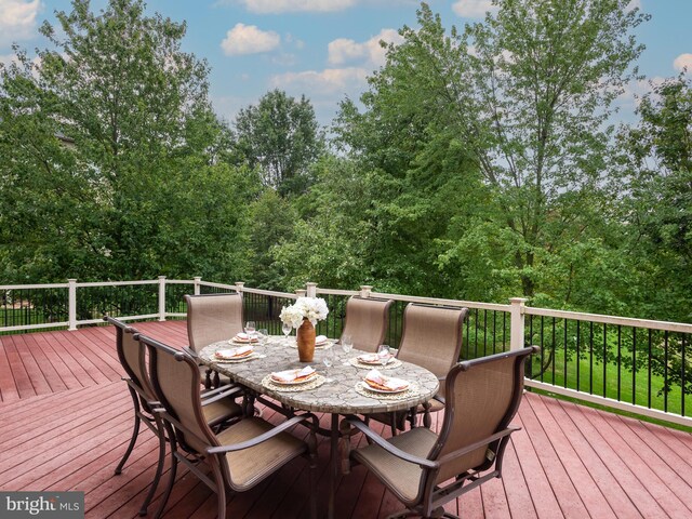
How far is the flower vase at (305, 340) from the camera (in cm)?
271.5
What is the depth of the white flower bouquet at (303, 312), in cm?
268.6
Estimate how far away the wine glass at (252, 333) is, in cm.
330.1
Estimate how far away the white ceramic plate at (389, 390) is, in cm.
211.3
